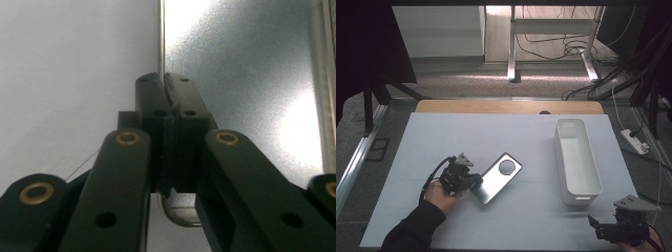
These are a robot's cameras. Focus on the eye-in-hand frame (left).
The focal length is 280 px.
Q1. In terms of distance from the camera, does the surface at (x=132, y=177) exceed the silver phone at (x=248, y=76)? Reply YES or NO.
A1. NO

Q2. how far away is the surface at (x=113, y=107) from the camera in this shot
[centimeters] Just the number.
A2. 14.6

Q3. What's the depth of the surface at (x=330, y=196) in this frame in centimeters? Just the number.
A3. 6.7

Q4. Estimate depth: the surface at (x=221, y=96). [centimeters] Just the number.
A4. 15.0

Q5. What's the distance from my viewpoint to the surface at (x=33, y=124) in centimeters? Just the number.
A5. 13.5

Q6. In the actual world, the silver phone at (x=248, y=76) is how far from the surface at (x=33, y=124) in centimeters? Just the number.
A6. 11.6

Q7. which of the surface at (x=51, y=201) and the surface at (x=13, y=126) does the camera see from farther away
A7. surface at (x=13, y=126)

